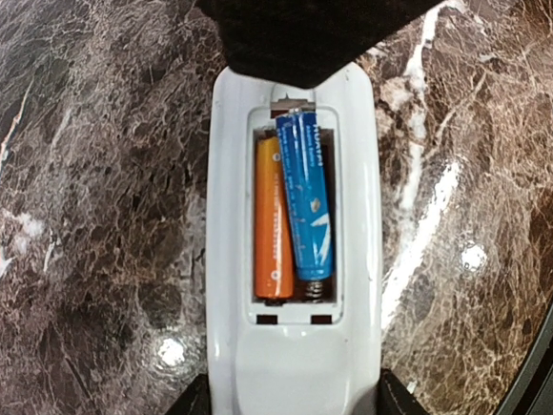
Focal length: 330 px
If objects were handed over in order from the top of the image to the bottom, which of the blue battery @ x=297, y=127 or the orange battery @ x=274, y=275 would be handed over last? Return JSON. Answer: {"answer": "the orange battery"}
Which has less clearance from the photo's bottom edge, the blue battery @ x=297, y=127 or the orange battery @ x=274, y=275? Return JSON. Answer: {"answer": "the orange battery"}
